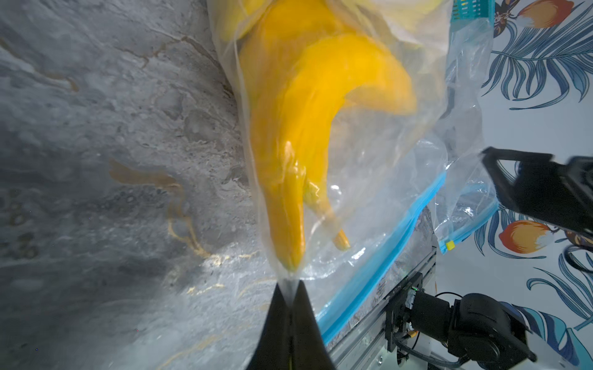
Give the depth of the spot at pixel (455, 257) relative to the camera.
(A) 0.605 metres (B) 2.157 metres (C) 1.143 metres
A
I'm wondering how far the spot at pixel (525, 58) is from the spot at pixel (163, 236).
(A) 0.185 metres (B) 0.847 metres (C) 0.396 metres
B
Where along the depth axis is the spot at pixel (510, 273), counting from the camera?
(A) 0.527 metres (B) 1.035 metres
A
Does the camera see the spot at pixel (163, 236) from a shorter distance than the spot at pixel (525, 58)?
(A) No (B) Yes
B
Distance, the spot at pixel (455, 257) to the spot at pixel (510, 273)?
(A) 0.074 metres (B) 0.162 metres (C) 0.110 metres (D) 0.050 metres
C
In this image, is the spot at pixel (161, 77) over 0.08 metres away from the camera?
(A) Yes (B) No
A
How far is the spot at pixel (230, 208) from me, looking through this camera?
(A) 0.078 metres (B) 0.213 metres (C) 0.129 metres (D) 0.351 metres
C
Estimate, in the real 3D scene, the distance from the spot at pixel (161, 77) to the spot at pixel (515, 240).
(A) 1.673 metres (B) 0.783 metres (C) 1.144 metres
B
